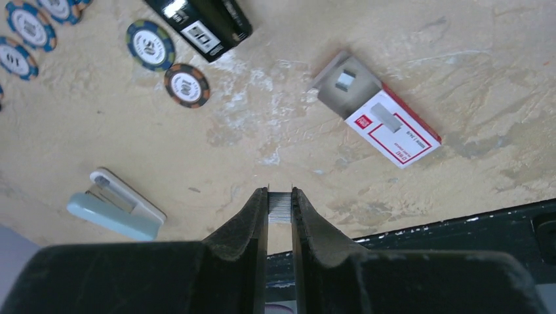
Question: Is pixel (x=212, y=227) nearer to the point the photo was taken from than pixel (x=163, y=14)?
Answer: No

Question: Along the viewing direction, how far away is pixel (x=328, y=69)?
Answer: 19.9cm

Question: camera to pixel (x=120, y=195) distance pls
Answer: 34.8cm

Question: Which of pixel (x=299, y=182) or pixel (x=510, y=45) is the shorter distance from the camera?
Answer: Pixel (x=510, y=45)

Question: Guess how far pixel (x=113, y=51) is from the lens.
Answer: 23.5cm

